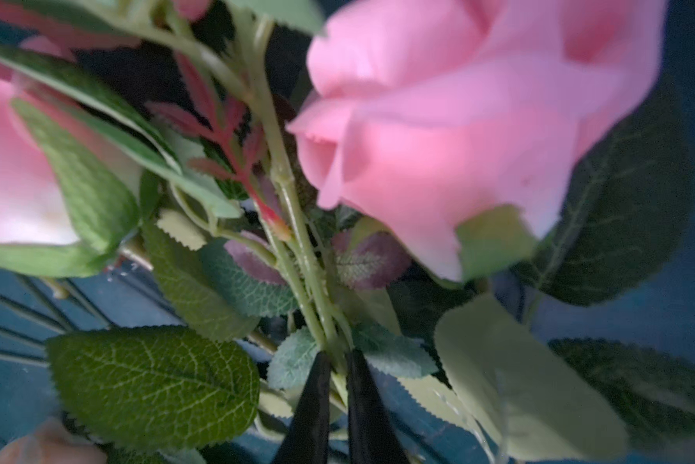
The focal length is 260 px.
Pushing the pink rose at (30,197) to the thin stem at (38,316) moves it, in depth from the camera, farther
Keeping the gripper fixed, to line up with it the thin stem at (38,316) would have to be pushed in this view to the right.
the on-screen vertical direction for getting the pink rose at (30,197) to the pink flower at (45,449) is down
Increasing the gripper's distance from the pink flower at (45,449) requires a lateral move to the right.
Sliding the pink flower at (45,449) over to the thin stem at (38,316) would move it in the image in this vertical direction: up.
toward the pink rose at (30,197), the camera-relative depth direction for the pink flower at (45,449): closer
